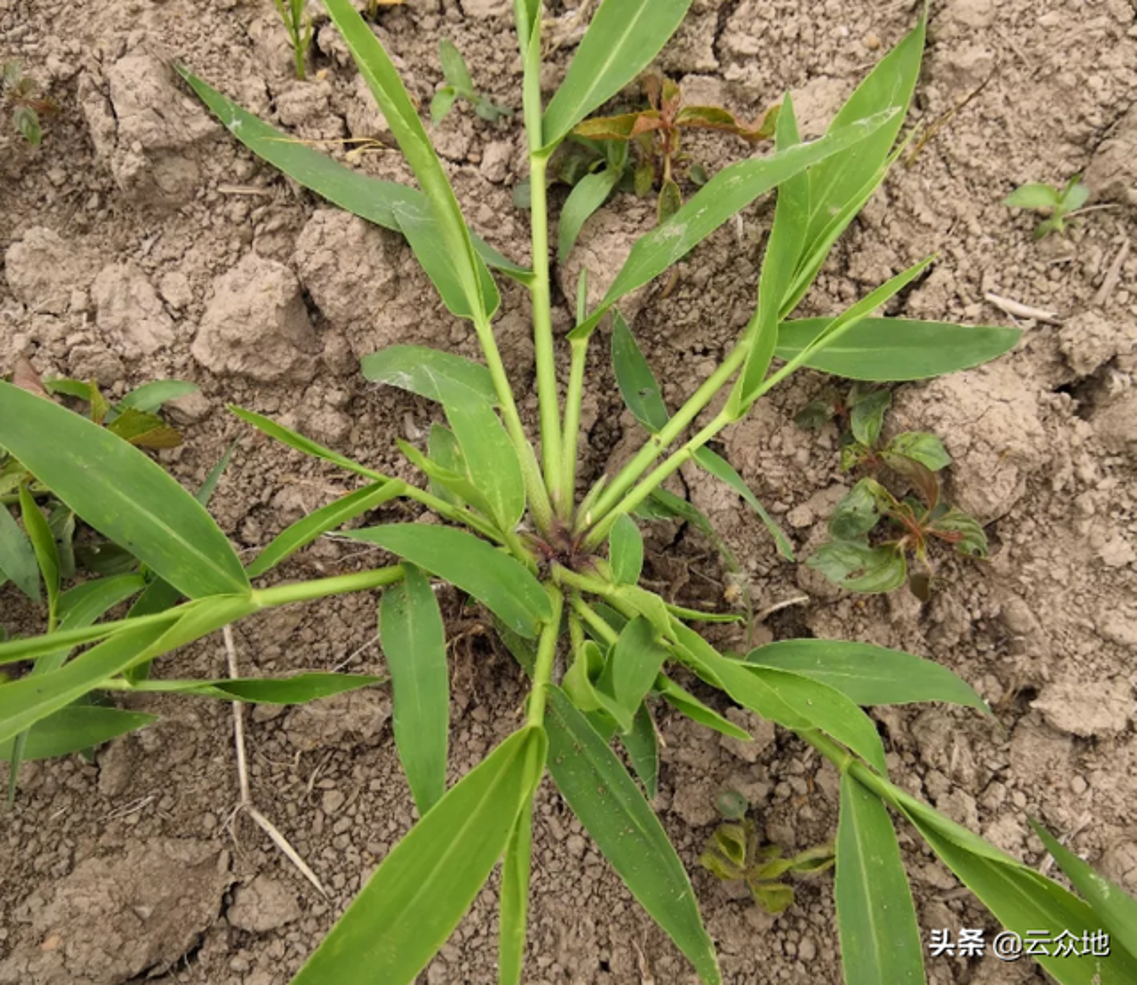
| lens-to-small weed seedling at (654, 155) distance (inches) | 10.8 |
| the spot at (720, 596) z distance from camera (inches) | 10.7 |
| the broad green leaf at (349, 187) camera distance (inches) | 10.5 |
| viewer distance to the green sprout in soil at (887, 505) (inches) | 10.2 |
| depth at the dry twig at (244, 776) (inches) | 10.4 |
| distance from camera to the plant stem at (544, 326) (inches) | 10.4 |
